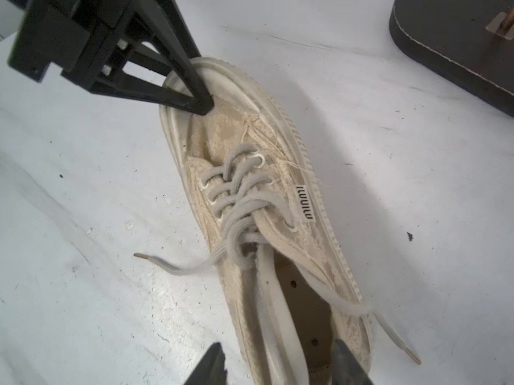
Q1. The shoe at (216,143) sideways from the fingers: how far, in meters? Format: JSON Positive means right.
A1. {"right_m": -0.049}

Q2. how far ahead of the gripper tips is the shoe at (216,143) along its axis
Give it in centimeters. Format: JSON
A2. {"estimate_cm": 13.3}

